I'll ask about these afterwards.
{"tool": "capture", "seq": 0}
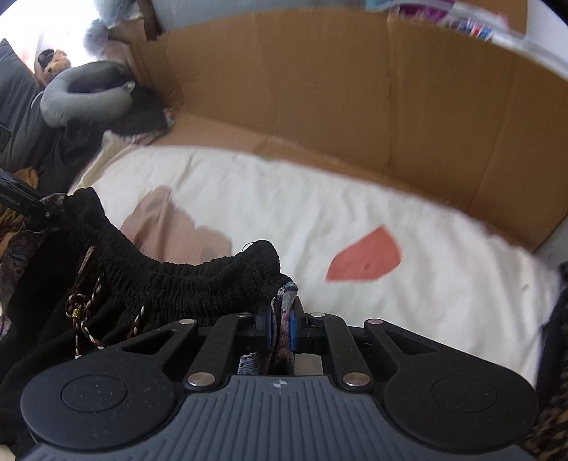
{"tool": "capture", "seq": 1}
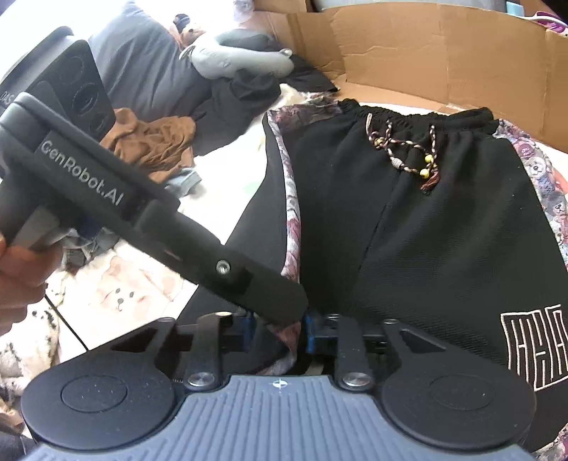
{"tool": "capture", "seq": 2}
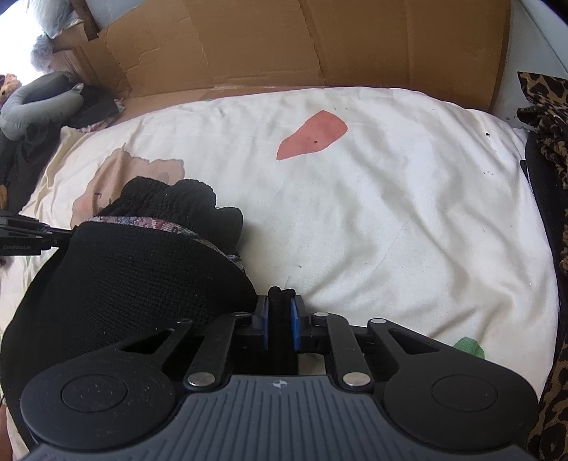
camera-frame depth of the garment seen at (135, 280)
12.4 centimetres

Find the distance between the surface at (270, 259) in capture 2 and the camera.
18.7 centimetres

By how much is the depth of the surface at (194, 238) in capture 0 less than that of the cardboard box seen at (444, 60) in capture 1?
5.1 centimetres

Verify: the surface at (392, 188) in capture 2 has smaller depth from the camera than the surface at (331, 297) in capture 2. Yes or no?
no

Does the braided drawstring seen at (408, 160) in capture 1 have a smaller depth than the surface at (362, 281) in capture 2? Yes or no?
no

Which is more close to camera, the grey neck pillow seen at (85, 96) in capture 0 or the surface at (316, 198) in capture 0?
the surface at (316, 198) in capture 0

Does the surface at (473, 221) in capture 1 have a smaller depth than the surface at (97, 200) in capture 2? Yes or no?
yes

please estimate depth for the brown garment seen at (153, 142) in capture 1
54.8 centimetres

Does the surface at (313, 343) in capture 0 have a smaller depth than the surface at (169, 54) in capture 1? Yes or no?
yes

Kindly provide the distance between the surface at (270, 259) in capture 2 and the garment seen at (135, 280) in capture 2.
9.4 centimetres

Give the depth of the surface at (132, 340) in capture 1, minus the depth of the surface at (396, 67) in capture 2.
-17.7 centimetres

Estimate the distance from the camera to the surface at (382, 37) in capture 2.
21.9 centimetres

